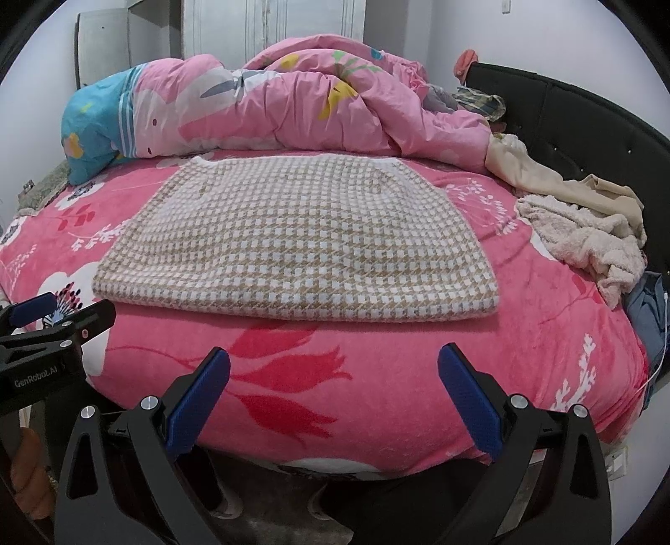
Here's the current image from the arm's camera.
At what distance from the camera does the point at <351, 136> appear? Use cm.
51.8
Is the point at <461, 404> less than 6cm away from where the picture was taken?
no
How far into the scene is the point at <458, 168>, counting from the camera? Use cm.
54.7
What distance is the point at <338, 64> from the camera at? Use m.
0.456
